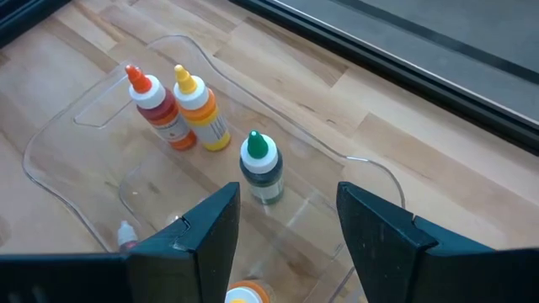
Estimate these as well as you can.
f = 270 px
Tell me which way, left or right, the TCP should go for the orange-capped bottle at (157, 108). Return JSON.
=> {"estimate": "left"}
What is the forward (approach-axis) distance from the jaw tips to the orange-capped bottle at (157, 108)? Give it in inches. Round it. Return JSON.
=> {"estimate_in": 6}
